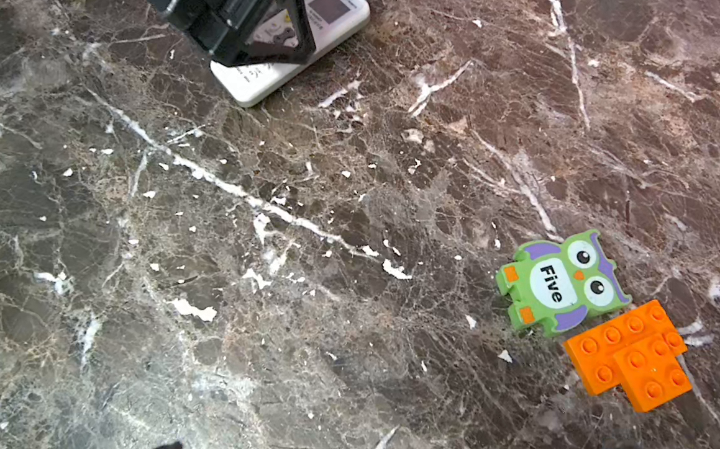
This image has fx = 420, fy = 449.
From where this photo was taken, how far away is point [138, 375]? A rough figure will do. The camera is 0.27 metres from point [138, 375].
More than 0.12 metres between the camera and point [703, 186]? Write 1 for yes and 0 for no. 1
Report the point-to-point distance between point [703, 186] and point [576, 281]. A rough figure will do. Roughly 0.13 metres in a straight line.
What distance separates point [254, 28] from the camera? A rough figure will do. About 0.24 metres from the camera.
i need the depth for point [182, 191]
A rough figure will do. Depth: 0.32 metres.
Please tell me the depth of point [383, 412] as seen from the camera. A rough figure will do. About 0.25 metres from the camera.
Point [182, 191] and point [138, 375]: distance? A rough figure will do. Estimated: 0.12 metres.
